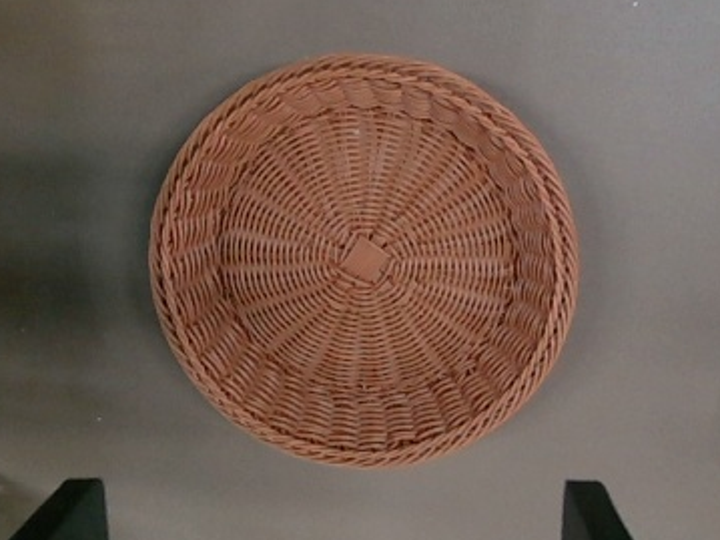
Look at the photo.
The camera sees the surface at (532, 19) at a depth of 53cm.
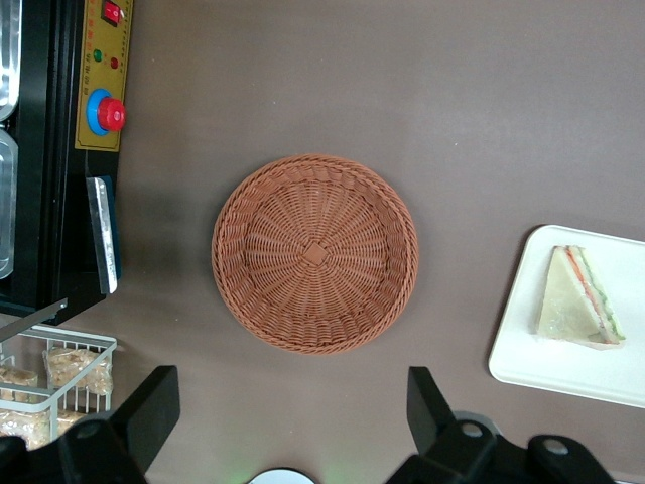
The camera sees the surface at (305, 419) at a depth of 68cm.
